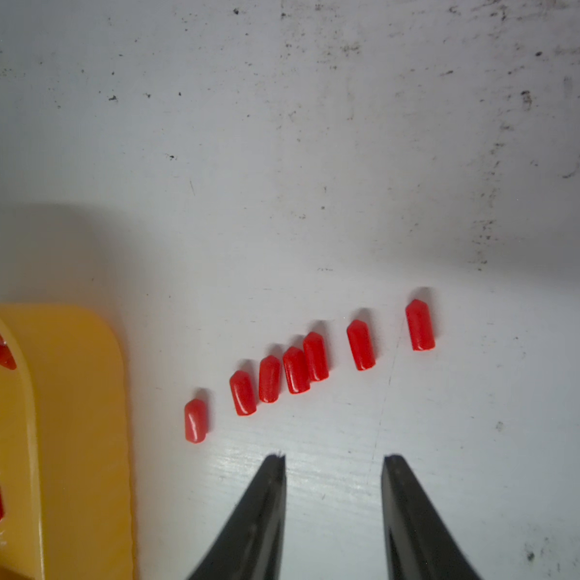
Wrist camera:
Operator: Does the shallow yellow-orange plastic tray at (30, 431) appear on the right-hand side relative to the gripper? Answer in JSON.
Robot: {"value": false}
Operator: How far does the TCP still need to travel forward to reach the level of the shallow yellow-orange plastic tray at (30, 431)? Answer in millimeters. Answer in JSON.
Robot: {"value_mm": 44}
